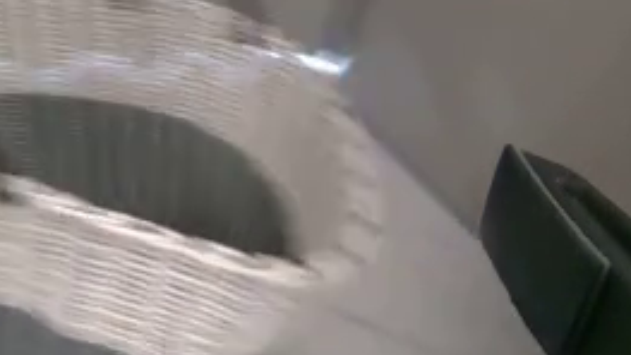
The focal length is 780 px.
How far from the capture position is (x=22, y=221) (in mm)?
528

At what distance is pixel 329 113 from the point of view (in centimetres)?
68.7

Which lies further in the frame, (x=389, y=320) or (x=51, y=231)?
(x=389, y=320)

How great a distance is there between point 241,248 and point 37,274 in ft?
1.014

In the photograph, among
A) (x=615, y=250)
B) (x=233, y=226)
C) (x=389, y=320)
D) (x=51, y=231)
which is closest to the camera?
(x=615, y=250)

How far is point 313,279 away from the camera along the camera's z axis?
53.4 centimetres

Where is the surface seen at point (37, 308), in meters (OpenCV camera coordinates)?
(-0.219, 0.104, 0.583)

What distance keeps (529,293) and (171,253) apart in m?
0.353

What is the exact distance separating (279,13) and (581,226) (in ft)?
4.852

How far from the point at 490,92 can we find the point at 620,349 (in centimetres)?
122.0

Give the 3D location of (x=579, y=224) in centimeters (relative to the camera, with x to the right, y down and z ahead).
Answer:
(5.6, 1.0, 18.4)

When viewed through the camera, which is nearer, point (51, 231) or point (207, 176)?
point (51, 231)

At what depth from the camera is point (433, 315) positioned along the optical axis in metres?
1.185

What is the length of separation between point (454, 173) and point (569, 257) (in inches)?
48.63

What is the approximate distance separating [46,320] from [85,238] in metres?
0.110

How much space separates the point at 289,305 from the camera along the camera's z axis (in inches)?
22.01

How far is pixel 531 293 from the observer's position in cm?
19.5

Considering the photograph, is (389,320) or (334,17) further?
(334,17)

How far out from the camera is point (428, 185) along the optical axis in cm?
144.7

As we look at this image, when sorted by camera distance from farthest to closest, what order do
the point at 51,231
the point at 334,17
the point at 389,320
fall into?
the point at 334,17 > the point at 389,320 > the point at 51,231

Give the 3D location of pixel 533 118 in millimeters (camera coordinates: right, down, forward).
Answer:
(324, -90, 1288)

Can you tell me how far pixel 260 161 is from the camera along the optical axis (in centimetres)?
79.3

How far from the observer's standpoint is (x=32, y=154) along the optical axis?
880 millimetres
